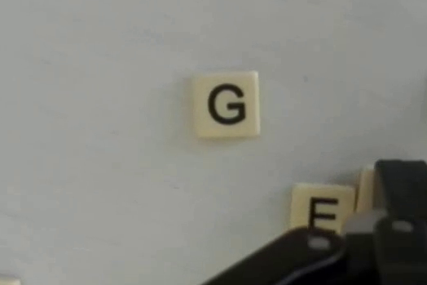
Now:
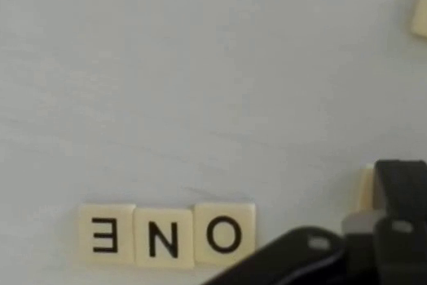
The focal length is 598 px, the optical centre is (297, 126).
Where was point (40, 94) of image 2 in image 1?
out of view
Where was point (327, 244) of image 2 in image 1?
on the gripper
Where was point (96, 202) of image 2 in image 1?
out of view
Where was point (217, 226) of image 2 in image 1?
out of view
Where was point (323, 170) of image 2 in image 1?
[92, 251]
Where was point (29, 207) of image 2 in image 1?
out of view
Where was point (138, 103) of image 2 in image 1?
out of view
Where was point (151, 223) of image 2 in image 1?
out of view
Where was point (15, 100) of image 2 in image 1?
out of view
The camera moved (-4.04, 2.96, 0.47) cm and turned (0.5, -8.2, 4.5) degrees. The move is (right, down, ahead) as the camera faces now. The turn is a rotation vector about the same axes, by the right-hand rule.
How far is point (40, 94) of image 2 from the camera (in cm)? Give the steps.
In image 1: out of view, so can't triangulate
Estimated depth ≈ 19.0 cm
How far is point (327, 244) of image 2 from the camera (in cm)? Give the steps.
In image 1: it moves with the camera, so can't triangulate
Estimated depth ≈ 11.9 cm
